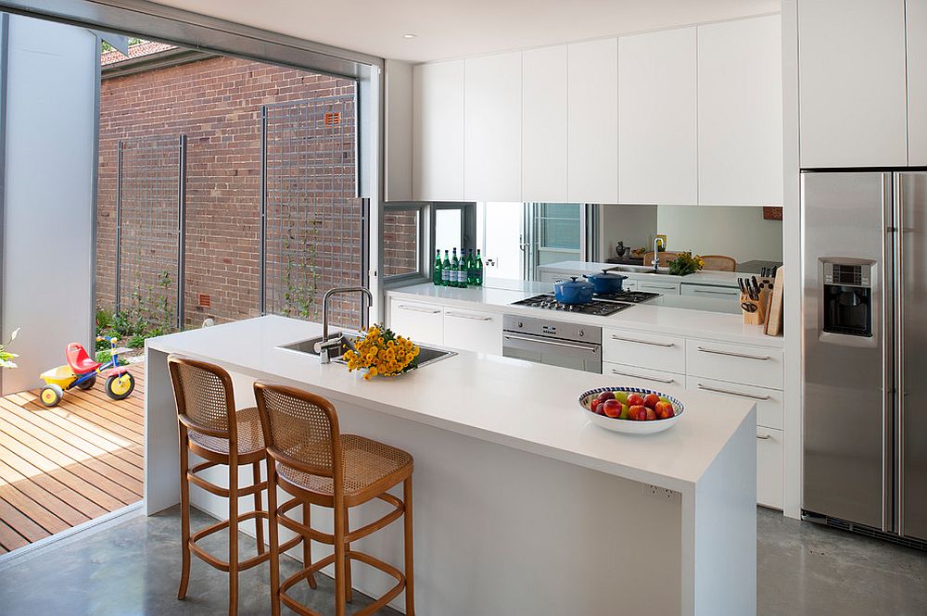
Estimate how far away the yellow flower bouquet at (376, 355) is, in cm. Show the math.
Edges: (343, 354), (419, 354)
True span ≈ 28.8 cm
Apparent span = 419 - 343 = 76 px
Focal length ≈ 690 px
Depth = focal length × true span / apparent span = 690 × 28.8 / 76 = 261.5 cm
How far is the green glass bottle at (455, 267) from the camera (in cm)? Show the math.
Edges: (454, 247), (454, 287)
True span ≈ 29.6 cm
Apparent span = 287 - 247 = 40 px
Depth = focal length × true span / apparent span = 690 × 29.6 / 40 = 510.6 cm
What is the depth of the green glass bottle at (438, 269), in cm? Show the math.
Edges: (437, 249), (437, 285)
True span ≈ 27.6 cm
Apparent span = 285 - 249 = 36 px
Depth = focal length × true span / apparent span = 690 × 27.6 / 36 = 529.0 cm
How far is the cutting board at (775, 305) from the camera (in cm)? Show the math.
Edges: (779, 266), (774, 336)
True span ≈ 35.3 cm
Apparent span = √((779 - 774)² + (336 - 266)²) = 70 px
Depth = focal length × true span / apparent span = 690 × 35.3 / 70 = 348.0 cm
